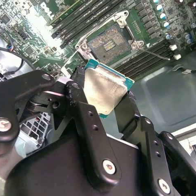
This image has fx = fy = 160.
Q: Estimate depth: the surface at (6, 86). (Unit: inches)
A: 3
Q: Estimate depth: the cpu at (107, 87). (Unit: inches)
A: 6
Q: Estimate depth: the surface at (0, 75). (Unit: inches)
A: 12
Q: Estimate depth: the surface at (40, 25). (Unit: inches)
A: 10
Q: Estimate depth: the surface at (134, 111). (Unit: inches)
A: 5
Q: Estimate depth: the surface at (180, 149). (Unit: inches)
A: 4
